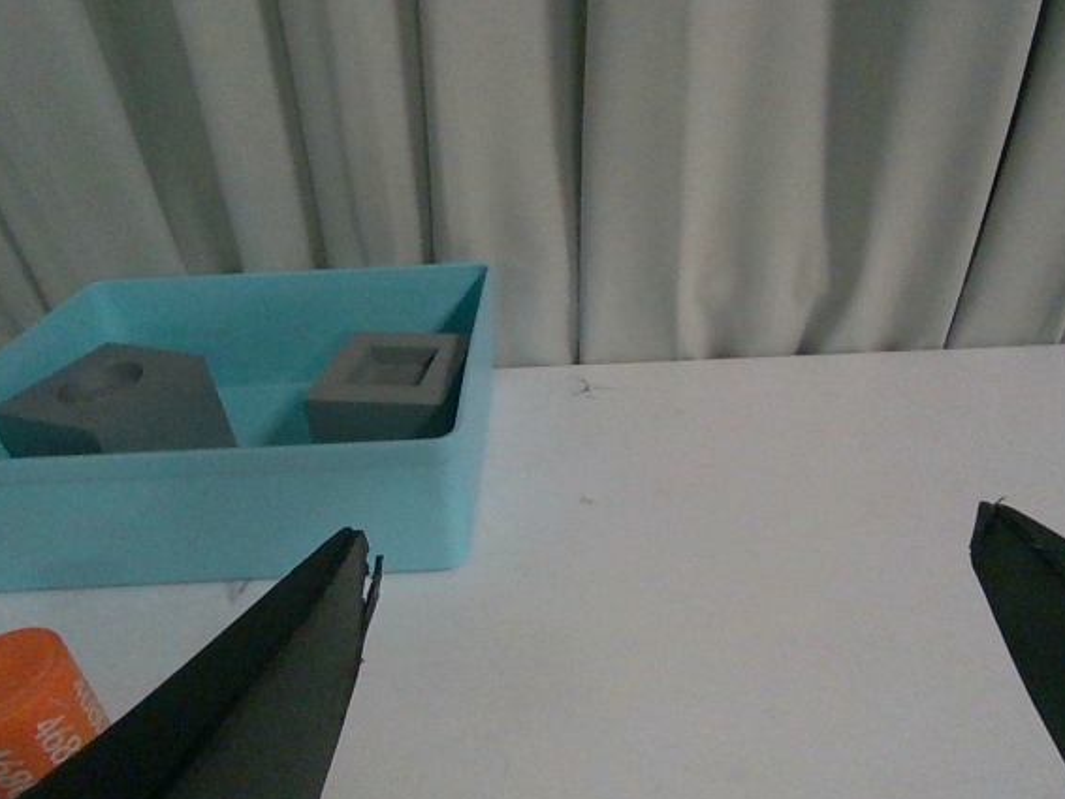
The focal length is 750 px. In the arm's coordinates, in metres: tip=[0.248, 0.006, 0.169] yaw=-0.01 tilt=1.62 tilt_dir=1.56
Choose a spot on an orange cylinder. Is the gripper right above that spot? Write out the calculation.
Orange cylinder: pixel (38, 705)
Spot straight below the gripper: below the image
Error right in the image ≈ -0.226 m
Error up in the image ≈ 0.117 m
Image right, in the arm's axes = (cos(yaw), sin(yaw)) = (cos(-0.01), sin(-0.01)) = (1.000, -0.010)
Image up, in the arm's axes = (-sin(yaw), cos(yaw)) = (0.010, 1.000)
Move = error right × image right + error up × image up = -0.226 × (1.000, -0.010) + 0.117 × (0.010, 1.000) = (-0.225, 0.119) m
New position = tip + move = (0.248, 0.006) + (-0.225, 0.119) = (0.023, 0.125) m
Distance to move = √((-0.225)² + 0.119²) = 0.255 m
Lined up (within 0.02 m)? 0.255 ≥ 0.02, so no
